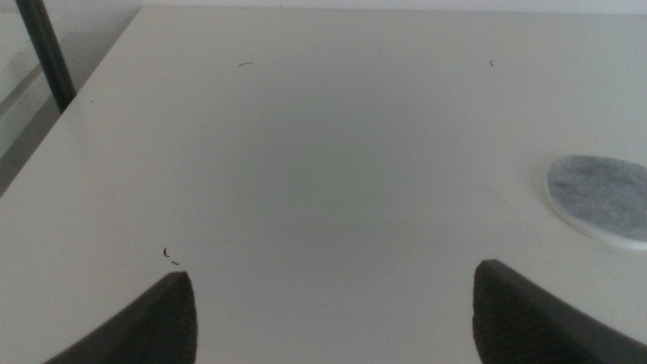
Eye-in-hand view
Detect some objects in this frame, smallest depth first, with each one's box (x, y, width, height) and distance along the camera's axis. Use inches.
- gray round coaster: [547, 156, 100, 93], 12.1 in
- black pole: [16, 0, 60, 112], 14.3 in

